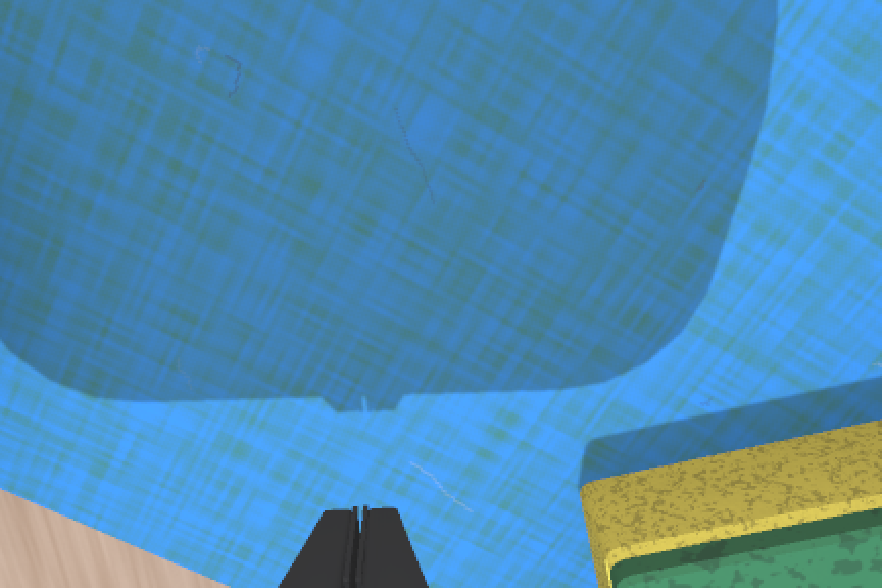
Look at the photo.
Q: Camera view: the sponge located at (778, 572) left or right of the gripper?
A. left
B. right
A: B
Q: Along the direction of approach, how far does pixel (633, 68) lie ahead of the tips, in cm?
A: 2.9 centimetres
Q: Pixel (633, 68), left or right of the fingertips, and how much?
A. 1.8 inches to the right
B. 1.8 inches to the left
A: A
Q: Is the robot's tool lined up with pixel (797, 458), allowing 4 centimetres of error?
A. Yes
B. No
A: B
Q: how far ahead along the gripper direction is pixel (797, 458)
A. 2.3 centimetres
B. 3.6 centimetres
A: A
